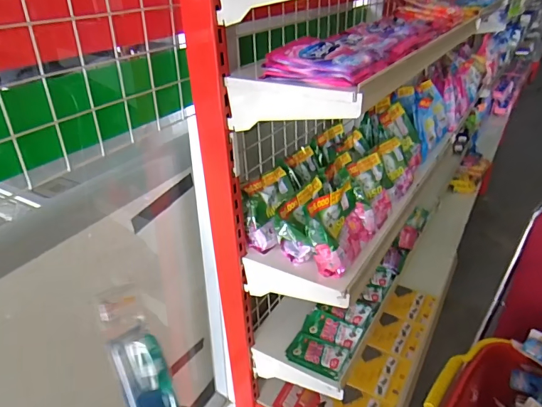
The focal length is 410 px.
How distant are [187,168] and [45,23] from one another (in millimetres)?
440

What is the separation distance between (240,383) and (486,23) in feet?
6.721

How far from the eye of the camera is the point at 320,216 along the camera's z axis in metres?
0.733

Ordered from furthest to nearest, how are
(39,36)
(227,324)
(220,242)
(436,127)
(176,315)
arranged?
(436,127)
(176,315)
(227,324)
(220,242)
(39,36)

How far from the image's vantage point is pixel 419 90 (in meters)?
1.345

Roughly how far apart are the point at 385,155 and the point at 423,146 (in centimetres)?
23.5

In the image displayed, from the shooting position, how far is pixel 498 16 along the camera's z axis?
2.050 m

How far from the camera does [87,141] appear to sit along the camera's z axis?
569mm

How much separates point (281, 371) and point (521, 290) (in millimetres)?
527

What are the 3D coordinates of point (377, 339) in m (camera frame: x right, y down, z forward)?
(0.316, 0.402, 1.217)

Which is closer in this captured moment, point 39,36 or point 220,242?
point 39,36

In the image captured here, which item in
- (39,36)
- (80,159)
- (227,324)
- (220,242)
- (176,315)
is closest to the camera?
(39,36)

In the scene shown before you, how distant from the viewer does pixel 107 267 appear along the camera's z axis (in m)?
0.852

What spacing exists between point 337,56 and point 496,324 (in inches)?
21.38

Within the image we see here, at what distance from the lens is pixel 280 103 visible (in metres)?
0.625

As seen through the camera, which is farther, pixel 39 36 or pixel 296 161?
pixel 296 161

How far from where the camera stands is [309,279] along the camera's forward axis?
2.535ft

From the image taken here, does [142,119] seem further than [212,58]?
Yes

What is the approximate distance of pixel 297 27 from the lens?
0.861 m

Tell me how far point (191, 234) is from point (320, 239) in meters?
0.374

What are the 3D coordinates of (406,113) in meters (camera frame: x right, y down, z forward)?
(0.378, -0.251, 1.143)

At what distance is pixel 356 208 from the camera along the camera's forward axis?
83.5 centimetres

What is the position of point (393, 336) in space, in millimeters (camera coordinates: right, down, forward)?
(365, 397, 1220)
